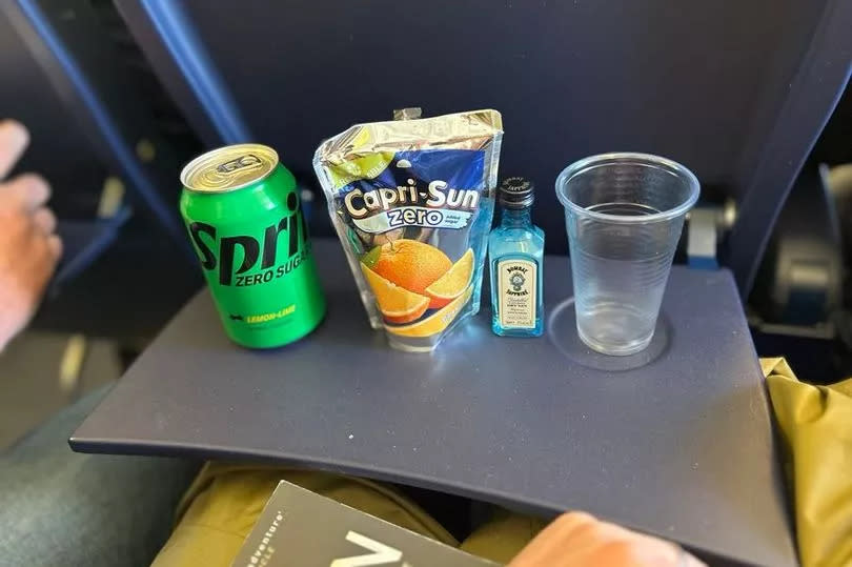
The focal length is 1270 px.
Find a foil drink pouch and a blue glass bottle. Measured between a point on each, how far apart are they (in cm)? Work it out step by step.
Foil drink pouch: at (414, 218), depth ≈ 69.9 cm
Blue glass bottle: at (515, 263), depth ≈ 72.3 cm
Difference in the image plane ≈ 6.2 cm
Depth difference = 72.3 − 69.9 = 2.4 cm
Total distance = √(difference in the image plane² + depth difference²) = √(6.2² + 2.4²) = 6.6 cm
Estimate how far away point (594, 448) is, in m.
0.677
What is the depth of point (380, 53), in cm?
74.1
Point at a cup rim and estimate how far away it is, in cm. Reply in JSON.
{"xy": [633, 159], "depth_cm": 73.1}
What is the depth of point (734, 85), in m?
0.706
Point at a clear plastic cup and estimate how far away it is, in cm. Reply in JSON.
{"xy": [622, 243], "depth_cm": 72.1}
